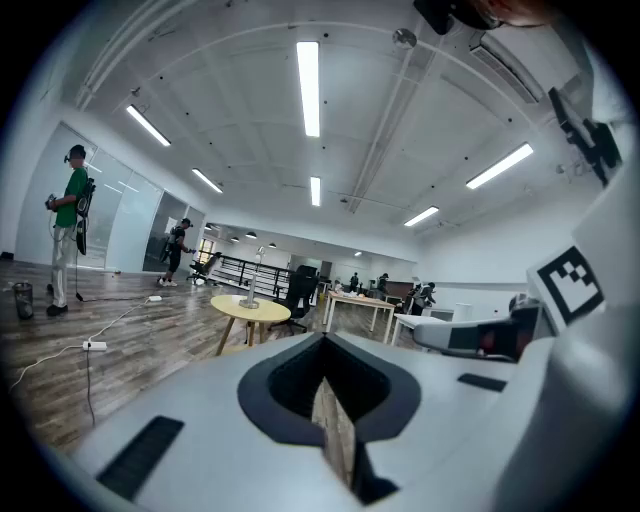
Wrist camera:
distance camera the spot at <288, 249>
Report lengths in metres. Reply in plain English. Looks like 6.38 m.
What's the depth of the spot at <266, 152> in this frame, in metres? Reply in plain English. 3.34 m or so.
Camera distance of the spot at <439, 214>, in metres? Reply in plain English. 3.79 m or so.
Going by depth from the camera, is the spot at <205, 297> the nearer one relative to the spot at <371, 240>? yes
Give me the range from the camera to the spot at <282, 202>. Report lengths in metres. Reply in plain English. The camera is 5.11 m from the spot at <282, 202>.
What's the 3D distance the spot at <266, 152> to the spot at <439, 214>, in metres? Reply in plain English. Just about 5.19 m.
